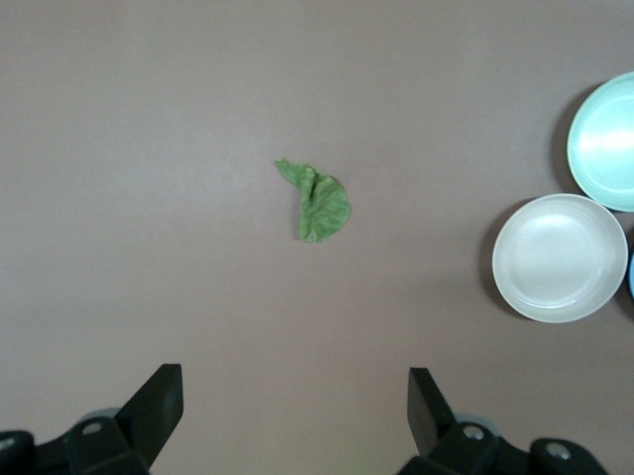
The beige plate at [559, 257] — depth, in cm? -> 59.0 cm
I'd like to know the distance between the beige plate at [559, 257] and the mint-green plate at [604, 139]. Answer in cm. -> 18.7 cm
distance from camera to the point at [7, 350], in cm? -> 67.3 cm
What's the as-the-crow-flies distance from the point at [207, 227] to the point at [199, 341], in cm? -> 19.7 cm
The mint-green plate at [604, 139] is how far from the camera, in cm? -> 56.4 cm
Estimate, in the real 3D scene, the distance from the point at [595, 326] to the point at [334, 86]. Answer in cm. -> 56.2 cm
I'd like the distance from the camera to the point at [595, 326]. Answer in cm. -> 60.9 cm
